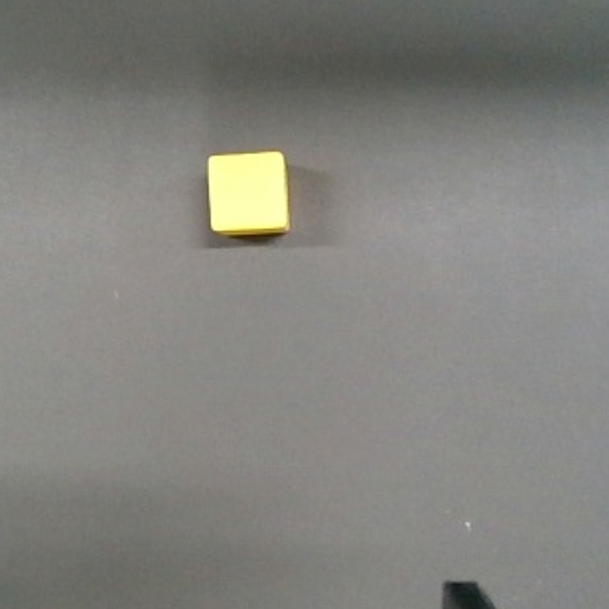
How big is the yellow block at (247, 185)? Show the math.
Real size ~ 5.2 cm
Edges: (246, 155), (251, 233)
Apparent size = sqrt((251 - 246)**2 + (233 - 155)**2) = 78 px
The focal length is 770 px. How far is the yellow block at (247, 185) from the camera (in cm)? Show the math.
Depth = focal length * real size / apparent size = 770 * 5.2 / 78 = 51.3 cm
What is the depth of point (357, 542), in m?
0.557
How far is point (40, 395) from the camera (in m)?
0.570
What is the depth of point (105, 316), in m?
0.562
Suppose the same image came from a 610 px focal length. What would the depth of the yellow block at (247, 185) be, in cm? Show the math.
Depth = focal length * real size / apparent size = 610 * 5.2 / 78 = 40.7 cm
